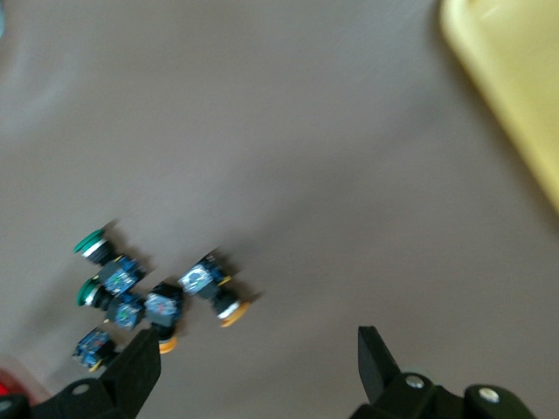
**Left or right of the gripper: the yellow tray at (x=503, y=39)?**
Right

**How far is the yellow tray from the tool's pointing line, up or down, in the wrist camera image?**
Up by 186 mm

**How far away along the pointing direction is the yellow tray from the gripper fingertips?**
130 mm

